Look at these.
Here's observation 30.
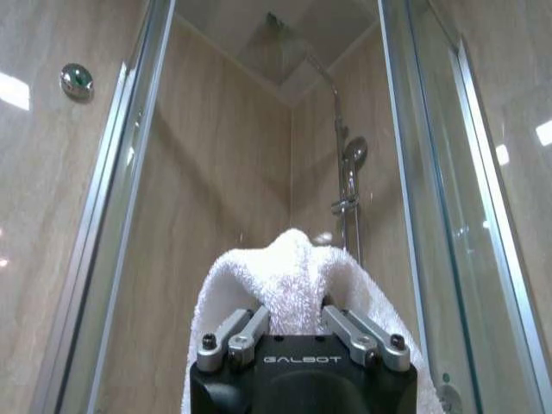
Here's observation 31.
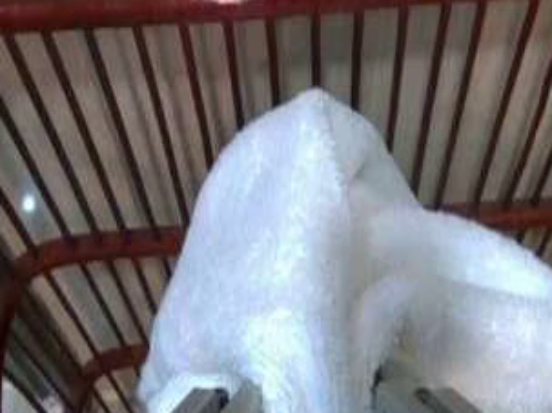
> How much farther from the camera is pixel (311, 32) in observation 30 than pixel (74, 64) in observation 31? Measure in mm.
831 millimetres.
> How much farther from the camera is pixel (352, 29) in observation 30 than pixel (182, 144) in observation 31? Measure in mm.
999 millimetres.
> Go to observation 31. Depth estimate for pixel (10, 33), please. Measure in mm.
241 millimetres.
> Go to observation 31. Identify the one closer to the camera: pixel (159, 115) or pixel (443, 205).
Pixel (159, 115).
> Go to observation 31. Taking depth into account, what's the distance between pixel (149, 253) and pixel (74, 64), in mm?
111 millimetres.
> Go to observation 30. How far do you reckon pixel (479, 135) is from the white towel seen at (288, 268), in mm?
824 millimetres.
